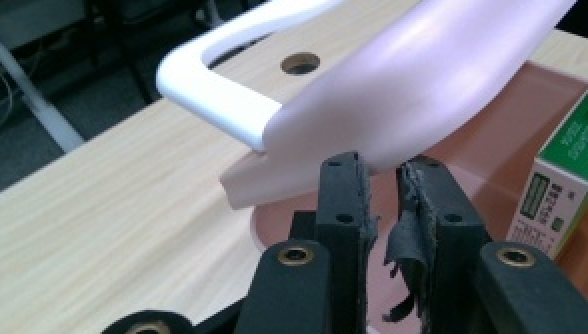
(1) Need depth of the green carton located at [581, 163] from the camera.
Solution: It's 19.4 cm away.
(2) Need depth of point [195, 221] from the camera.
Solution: It's 39.8 cm away.
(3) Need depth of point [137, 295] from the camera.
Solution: It's 35.6 cm away.
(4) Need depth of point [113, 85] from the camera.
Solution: It's 173.9 cm away.
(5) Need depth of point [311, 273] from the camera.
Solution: It's 6.6 cm away.
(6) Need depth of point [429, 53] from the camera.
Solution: It's 10.8 cm away.
